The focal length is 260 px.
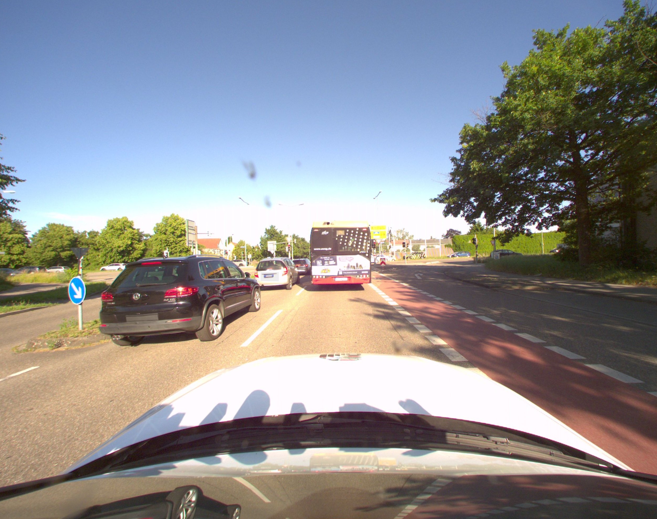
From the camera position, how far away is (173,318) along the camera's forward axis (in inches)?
170

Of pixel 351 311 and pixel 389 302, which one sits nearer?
pixel 351 311

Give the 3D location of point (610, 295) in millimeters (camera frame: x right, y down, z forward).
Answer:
(9028, 1155, 7876)

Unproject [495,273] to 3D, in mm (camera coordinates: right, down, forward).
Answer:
(10643, 871, 15940)

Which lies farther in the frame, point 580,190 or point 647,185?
point 647,185

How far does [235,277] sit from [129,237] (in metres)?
66.3

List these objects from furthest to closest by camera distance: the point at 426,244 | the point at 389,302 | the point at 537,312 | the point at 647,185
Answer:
the point at 426,244
the point at 647,185
the point at 389,302
the point at 537,312

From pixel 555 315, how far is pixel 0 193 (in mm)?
17187

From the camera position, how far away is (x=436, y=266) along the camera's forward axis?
28.6m

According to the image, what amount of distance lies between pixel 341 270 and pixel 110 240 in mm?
66225

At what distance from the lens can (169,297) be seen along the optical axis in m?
4.39

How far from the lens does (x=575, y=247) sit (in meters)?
14.9

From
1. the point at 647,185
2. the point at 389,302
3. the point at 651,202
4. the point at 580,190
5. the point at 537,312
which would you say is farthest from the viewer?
the point at 647,185

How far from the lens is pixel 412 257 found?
156ft

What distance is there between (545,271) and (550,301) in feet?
23.4

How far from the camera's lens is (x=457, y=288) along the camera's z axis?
11285 mm

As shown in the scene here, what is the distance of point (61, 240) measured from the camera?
5736 centimetres

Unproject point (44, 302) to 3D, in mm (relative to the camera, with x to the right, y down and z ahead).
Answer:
(-14183, 2138, 13325)

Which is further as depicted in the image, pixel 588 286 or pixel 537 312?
pixel 588 286

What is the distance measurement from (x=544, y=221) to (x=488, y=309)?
14.8 meters

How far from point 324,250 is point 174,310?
683 cm

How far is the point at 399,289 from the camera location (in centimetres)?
1111

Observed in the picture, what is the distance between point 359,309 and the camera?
735 cm
